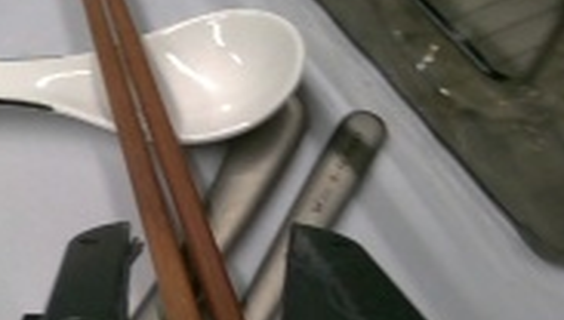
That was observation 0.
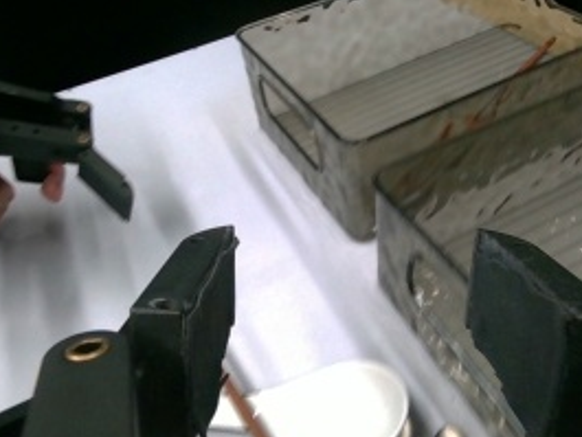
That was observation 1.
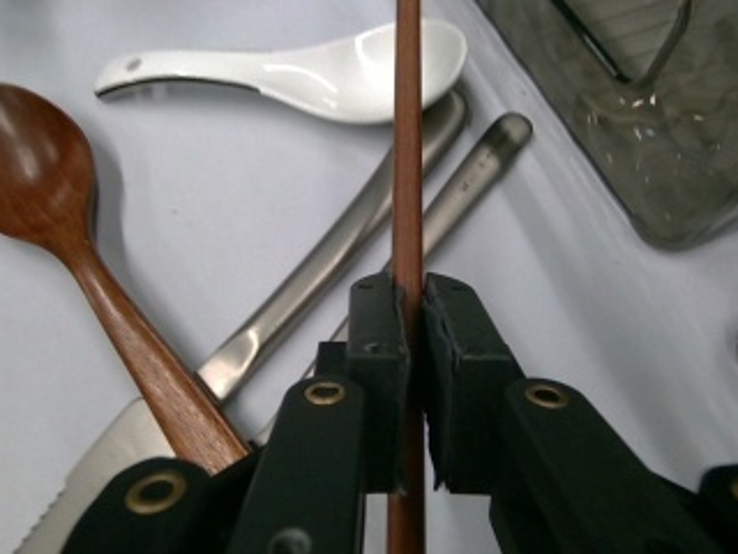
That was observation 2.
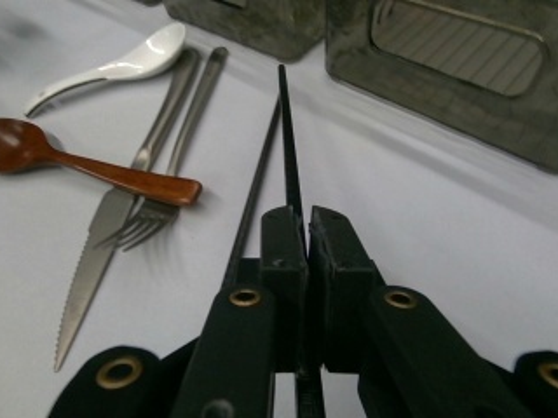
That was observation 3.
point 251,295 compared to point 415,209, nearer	point 251,295
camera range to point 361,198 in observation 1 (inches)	10
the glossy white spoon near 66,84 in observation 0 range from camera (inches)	7
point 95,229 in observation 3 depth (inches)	8
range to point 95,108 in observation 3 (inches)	11
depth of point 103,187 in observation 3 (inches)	9
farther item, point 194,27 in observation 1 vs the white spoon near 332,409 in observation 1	point 194,27 in observation 1
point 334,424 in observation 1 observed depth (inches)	8
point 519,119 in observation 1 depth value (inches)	9
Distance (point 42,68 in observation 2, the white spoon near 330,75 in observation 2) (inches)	5
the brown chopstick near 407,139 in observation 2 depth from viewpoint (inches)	4
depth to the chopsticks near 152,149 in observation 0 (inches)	7
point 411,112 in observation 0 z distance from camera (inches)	8
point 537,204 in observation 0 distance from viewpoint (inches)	7
